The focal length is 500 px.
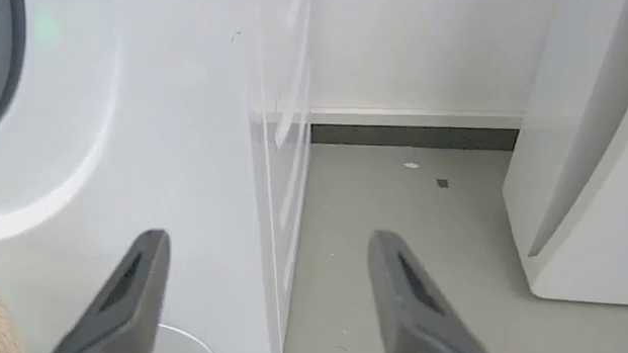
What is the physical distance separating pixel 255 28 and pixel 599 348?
558 millimetres

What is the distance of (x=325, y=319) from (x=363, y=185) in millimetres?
279

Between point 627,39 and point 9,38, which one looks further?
point 627,39

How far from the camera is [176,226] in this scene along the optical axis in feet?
1.183

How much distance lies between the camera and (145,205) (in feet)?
1.151

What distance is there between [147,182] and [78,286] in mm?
158

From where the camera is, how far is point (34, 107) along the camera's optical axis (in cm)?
33.1

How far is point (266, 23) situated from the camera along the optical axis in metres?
0.322

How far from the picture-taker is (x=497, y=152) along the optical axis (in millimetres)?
904

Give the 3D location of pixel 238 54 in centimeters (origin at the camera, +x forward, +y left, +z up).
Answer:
(27.5, 4.2, 6.7)

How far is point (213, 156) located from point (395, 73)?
0.566 metres

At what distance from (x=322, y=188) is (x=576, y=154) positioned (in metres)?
0.389

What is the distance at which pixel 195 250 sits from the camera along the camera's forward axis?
0.377 meters

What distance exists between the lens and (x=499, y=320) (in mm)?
629

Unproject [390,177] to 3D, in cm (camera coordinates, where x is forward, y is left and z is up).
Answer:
(85.7, -12.6, -0.2)

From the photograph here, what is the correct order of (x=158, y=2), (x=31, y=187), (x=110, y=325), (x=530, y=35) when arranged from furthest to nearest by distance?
(x=530, y=35) > (x=31, y=187) > (x=158, y=2) > (x=110, y=325)

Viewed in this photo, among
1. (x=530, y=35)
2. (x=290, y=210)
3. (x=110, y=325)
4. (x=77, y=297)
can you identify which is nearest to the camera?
(x=110, y=325)

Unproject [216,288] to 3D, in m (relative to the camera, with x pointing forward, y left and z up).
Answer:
(0.405, 0.082, -0.094)

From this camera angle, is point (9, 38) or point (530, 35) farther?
point (530, 35)

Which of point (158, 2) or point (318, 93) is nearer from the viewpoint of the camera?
point (158, 2)

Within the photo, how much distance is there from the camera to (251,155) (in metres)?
0.318

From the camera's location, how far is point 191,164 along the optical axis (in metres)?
0.324

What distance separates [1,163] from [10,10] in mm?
134
